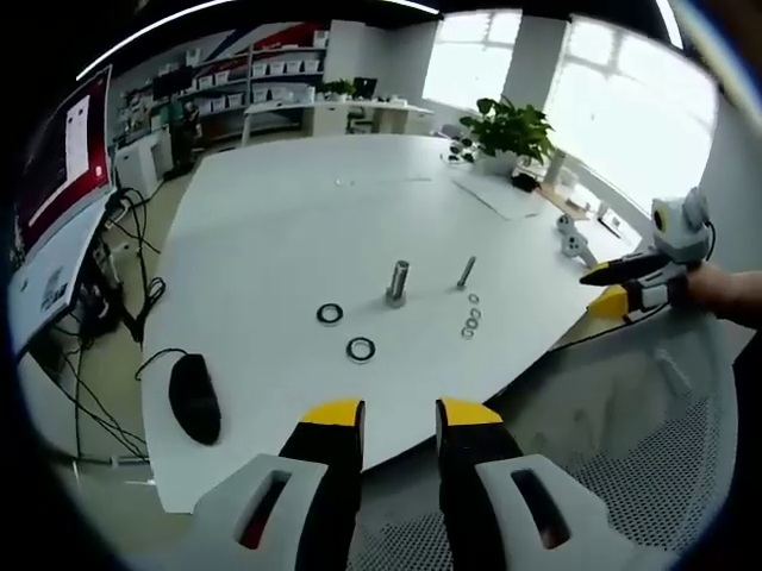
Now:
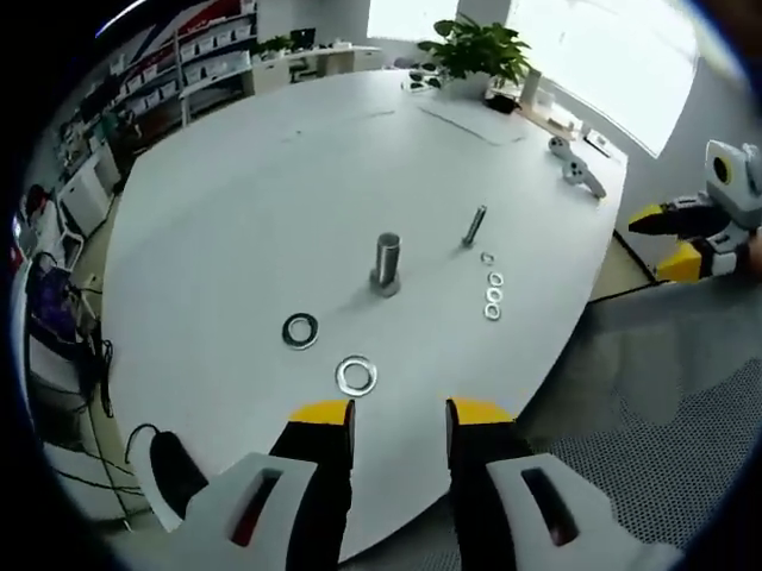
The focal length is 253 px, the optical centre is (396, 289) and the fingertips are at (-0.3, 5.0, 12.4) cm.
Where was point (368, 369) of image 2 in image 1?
[371, 348]
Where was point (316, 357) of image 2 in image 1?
[337, 333]
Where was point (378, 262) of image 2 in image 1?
[393, 281]
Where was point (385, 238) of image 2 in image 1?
[399, 263]
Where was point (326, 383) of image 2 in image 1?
[340, 350]
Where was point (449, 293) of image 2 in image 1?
[439, 315]
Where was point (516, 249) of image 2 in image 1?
[500, 299]
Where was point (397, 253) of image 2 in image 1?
[405, 274]
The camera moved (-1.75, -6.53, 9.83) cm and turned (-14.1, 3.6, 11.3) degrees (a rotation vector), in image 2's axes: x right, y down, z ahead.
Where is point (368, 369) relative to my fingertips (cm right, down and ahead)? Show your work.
Same point in image 1: (371, 348)
Lens distortion: small
With the camera's turn undone = (371, 348) rotated by (14.1, -3.6, -11.3) degrees = (362, 290)
Disparity in y = 290 − 369 = -79 px
Pixels from centre = 290 − 289 = 1 px
Depth = (focal length × move down − pixels from centre × move ahead) / disparity = (253 × (-6.53) − 1 × 9.83) / (-79) = (-1652.09 − 9.83) / (-79) = -1661.92 / (-79) = 21.0 cm
Right of the camera ≈ -2.5 cm
Down from the camera ≈ 7.0 cm
From the fingertips = (right, down, depth) − fingertips = (-2.5, 7.0, 21.0) − (-0.3, 5.0, 12.4) = (-2.2, 2.0, 8.6) cm
Would closing now pinch that exact spot? no
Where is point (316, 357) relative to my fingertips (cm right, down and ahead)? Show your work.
Same point in image 1: (337, 333)
Lens distortion: small
With the camera's turn undone = (337, 333) rotated by (14.1, -3.6, -11.3) degrees = (325, 283)
Disparity in y = 283 − 357 = -74 px
Pixels from centre = 283 − 289 = -6 px
Depth = (focal length × move down − pixels from centre × move ahead) / disparity = (253 × (-6.53) − (-6) × 9.83) / (-74) = (-1652.09 − (-58.98)) / (-74) = -1593.11 / (-74) = 21.5 cm
Right of the camera ≈ -7.3 cm
Down from the camera ≈ 6.2 cm
From the fingertips = (right, down, depth) − fingertips = (-7.3, 6.2, 21.5) − (-0.3, 5.0, 12.4) = (-7.0, 1.2, 9.1) cm
Would closing now pinch that exact spot? no
